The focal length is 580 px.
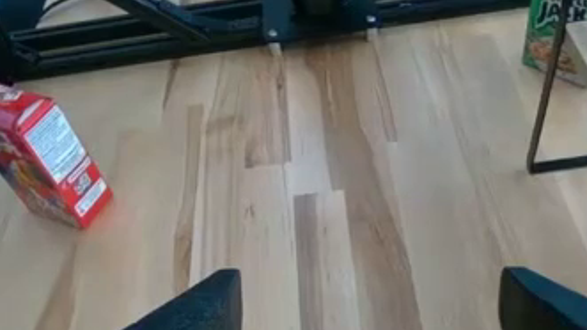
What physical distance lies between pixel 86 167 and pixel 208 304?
0.44 meters

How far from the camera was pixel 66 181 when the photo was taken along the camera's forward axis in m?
0.48

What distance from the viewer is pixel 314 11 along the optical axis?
632 mm

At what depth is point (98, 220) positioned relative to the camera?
0.52m

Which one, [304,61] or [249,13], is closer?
[304,61]

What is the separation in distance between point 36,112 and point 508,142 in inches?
15.39

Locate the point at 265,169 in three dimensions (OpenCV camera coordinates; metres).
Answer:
(-0.025, 0.005, 0.533)

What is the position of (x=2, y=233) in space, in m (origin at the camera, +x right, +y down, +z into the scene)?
(-0.263, 0.062, 0.531)

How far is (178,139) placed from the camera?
0.58 metres

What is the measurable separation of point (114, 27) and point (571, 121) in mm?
512

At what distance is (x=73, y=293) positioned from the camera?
0.47 metres

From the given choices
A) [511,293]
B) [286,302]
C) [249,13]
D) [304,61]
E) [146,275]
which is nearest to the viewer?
[511,293]

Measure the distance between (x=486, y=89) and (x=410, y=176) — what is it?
0.438 ft

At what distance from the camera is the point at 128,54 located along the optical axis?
66.7 centimetres

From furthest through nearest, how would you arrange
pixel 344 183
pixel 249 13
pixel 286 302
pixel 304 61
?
1. pixel 249 13
2. pixel 304 61
3. pixel 344 183
4. pixel 286 302

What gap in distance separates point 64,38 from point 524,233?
558 millimetres

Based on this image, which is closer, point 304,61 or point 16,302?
point 16,302

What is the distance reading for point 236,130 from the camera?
57.3cm

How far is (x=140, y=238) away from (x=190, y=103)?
170 millimetres

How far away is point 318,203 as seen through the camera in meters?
0.50

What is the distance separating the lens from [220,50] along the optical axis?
66.2 cm

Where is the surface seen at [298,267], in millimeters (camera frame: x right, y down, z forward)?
(5, 82, 457)

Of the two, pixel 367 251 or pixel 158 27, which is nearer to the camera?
pixel 367 251
